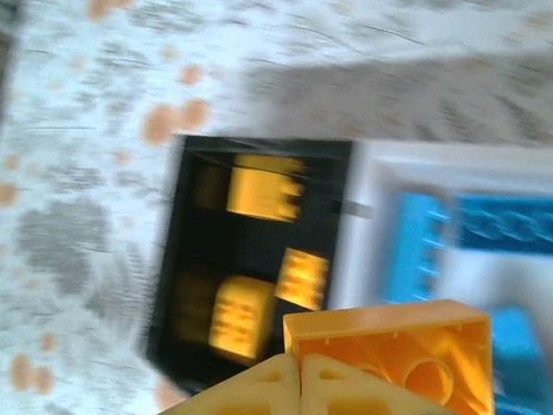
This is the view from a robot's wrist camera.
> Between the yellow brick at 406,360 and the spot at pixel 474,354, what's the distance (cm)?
~1.8 centimeters
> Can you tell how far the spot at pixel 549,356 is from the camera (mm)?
~209 millimeters
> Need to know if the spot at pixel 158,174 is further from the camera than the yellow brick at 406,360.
yes
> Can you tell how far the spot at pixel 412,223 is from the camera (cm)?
~22.5 centimeters
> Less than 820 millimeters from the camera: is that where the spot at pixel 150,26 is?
yes
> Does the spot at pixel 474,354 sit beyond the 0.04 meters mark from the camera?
yes
